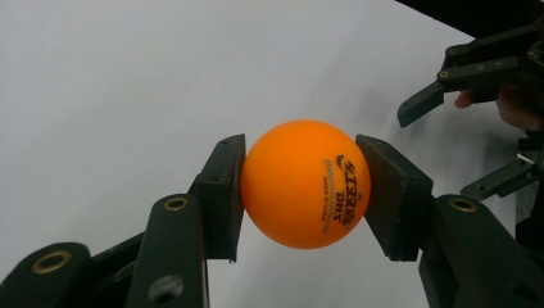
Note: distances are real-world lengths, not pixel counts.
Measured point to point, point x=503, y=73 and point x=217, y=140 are 0.216 meters apart.
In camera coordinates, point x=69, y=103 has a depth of 0.218 meters.
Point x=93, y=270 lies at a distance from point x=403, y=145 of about 0.255 meters.
